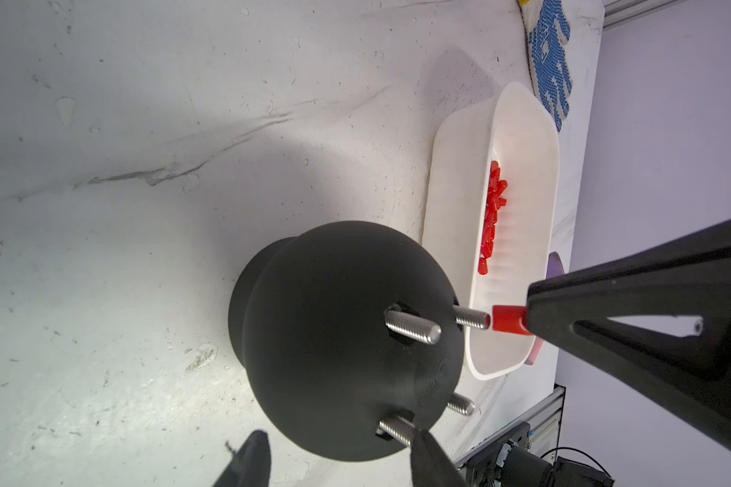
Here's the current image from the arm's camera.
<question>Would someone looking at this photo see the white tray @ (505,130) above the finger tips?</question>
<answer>yes</answer>
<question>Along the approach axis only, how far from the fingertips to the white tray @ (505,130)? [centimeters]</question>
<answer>30.6</answer>
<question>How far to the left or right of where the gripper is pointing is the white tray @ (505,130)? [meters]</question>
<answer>right by 0.174</answer>
